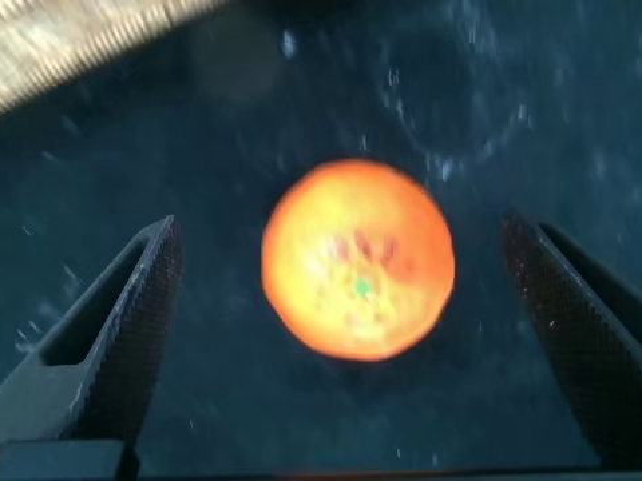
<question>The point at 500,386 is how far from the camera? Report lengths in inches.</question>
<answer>~8.8 inches</answer>
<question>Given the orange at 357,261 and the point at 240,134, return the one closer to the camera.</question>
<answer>the orange at 357,261</answer>
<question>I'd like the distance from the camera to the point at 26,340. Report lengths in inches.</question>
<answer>~7.8 inches</answer>
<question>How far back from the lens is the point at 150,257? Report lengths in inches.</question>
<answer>~3.8 inches</answer>
